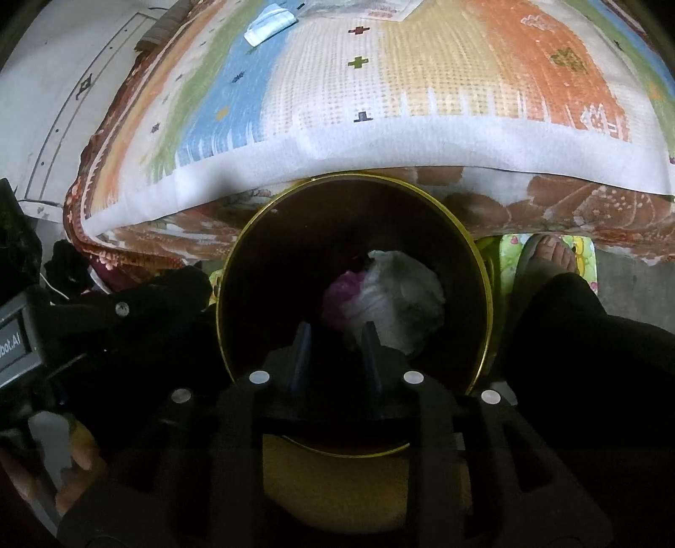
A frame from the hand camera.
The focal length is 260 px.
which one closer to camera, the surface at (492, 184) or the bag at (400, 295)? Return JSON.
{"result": "surface at (492, 184)"}
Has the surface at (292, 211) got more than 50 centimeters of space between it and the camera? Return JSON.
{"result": false}
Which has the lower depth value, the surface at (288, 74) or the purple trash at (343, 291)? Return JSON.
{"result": "surface at (288, 74)"}
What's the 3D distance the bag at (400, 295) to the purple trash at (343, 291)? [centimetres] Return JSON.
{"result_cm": 9.0}
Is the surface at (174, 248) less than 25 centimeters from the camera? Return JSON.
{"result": false}
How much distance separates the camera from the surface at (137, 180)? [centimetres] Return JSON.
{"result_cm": 28.6}
